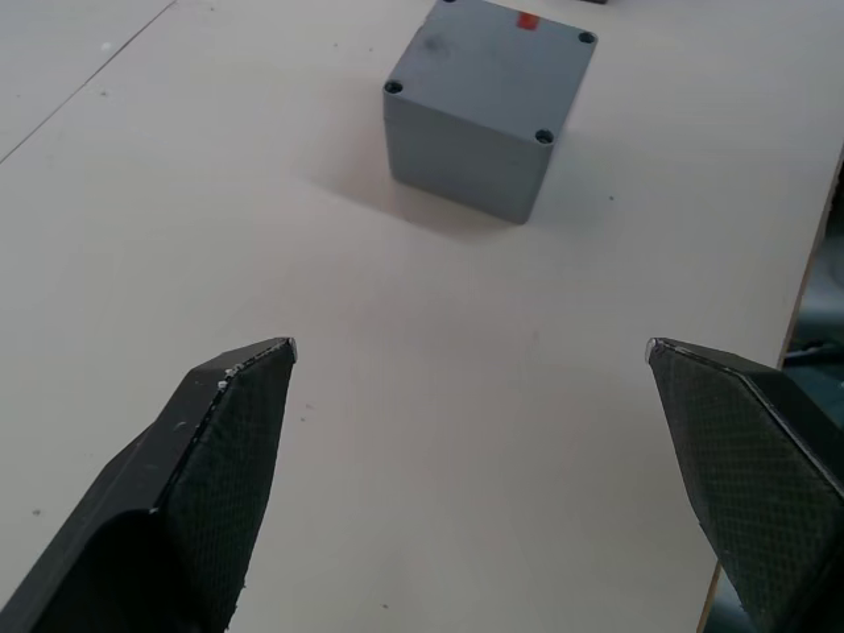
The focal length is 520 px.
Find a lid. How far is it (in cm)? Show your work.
Location: (488, 66)
Edge pixels: (413, 39), (576, 91)
Size in the image = √((576 - 413)² + (91 - 39)²) = 171 px
Physical size ≈ 7.4 cm
Distance = focal length × physical size / size in the image = 520 × 7.4 / 171 = 22.5 cm
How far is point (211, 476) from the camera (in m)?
0.065
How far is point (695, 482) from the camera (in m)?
0.084
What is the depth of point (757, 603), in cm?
6.8
